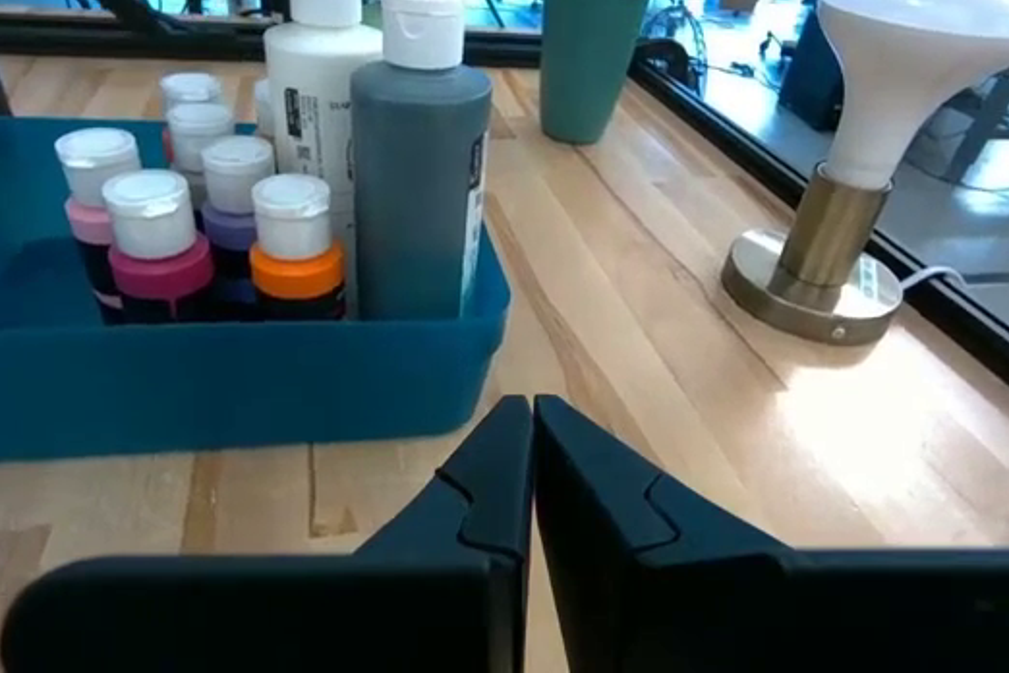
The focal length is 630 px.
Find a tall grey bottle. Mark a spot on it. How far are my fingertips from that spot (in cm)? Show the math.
Where the fingertips would meet: at (543, 429), depth ≈ 10.9 cm
Tall grey bottle: at (420, 99), depth ≈ 20.3 cm
Ahead = object depth − fingertip depth = 20.3 − 10.9 = 9.4 cm
Right of the fingertips ≈ -3.1 cm
Down from the fingertips ≈ -9.0 cm
Distance = √(ahead² + right² + down²) = √(9.4² + (-3.1)² + (-9.0)²) = 13.4 cm
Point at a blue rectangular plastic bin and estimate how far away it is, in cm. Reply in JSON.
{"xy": [8, 381], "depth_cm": 20.8}
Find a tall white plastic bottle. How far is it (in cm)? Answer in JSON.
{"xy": [321, 45], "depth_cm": 23.3}
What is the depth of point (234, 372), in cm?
22.2
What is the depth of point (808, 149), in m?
3.175
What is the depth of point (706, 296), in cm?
37.5
